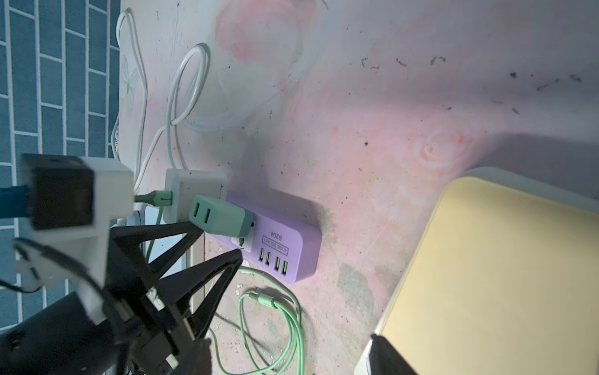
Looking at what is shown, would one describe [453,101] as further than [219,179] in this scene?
No

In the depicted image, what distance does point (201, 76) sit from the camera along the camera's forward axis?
1.191 feet

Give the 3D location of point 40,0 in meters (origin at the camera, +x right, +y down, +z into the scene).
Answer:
(-0.526, -0.350, 0.499)

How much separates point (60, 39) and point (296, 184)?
648mm

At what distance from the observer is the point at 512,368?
133 millimetres

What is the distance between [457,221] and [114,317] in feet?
0.680

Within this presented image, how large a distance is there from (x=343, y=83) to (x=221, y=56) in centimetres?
19.6

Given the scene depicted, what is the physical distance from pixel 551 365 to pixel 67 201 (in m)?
0.247

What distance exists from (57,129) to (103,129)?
8.9 centimetres

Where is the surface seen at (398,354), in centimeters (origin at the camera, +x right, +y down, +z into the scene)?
(3.2, 5.1, 8.1)

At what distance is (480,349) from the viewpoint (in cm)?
14.2

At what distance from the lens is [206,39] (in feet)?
1.190

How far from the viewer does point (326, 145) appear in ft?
0.791

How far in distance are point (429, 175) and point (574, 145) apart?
7.1 cm

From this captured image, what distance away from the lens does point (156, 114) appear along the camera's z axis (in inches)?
18.00

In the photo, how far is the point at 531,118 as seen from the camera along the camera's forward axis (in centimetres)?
15.9

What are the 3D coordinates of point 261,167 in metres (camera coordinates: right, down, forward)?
(-0.045, -0.021, 0.292)

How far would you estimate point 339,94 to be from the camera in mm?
235

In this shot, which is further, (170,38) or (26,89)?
(26,89)

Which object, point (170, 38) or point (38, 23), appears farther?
point (38, 23)

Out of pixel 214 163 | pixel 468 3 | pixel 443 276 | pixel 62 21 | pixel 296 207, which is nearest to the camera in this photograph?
pixel 443 276

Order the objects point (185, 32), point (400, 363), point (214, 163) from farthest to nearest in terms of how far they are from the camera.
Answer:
point (185, 32), point (214, 163), point (400, 363)

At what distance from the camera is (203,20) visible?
0.367 meters
